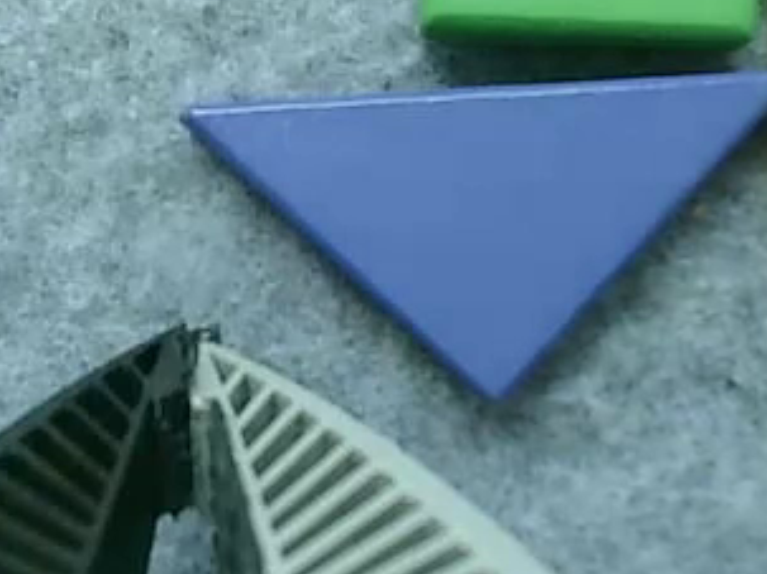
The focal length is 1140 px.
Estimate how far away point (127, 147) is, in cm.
13.0
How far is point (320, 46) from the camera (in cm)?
12.9
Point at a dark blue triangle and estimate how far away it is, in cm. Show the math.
Pixel: (479, 208)
Edge pixels: (485, 90), (502, 393)
Apparent span = √((502 − 485)² + (393 − 90)²) = 303 px
Real span ≈ 3.1 cm
Distance = focal length × real span / apparent span = 1140 × 3.1 / 303 = 11.7 cm
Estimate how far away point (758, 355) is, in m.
0.122
